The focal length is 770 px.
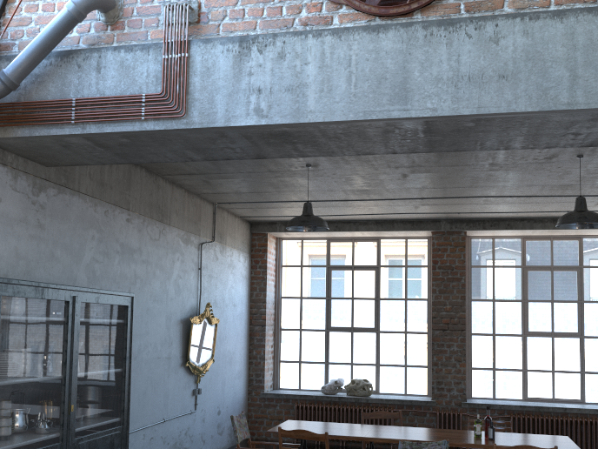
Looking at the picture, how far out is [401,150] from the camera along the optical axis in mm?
6276

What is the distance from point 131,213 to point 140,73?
3381 millimetres

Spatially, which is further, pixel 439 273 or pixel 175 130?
pixel 439 273

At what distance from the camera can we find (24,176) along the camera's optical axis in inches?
262

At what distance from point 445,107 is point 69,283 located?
4097mm

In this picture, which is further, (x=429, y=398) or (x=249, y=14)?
(x=429, y=398)

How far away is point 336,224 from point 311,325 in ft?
6.84

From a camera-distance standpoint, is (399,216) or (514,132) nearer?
(514,132)

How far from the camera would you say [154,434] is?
9.44 m

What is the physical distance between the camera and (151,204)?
31.1 ft

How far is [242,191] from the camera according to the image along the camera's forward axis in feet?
35.9

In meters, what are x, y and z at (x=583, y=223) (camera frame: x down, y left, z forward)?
(-0.01, -3.08, 8.64)

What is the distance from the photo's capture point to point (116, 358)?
23.4 feet

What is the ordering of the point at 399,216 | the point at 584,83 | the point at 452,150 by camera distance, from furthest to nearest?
the point at 399,216 > the point at 452,150 > the point at 584,83

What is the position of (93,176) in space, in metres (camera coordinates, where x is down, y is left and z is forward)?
(-0.51, 2.15, 7.95)

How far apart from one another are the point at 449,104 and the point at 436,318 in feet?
27.7

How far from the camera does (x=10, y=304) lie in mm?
5422

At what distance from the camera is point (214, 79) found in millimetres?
5623

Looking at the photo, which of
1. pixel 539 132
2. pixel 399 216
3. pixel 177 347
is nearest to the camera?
pixel 539 132

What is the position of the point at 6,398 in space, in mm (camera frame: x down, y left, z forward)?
(1238, 2089, 5336)

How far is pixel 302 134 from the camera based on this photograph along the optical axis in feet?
18.9

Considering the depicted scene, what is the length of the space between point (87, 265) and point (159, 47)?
9.53 ft

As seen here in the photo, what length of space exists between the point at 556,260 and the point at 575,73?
918 cm
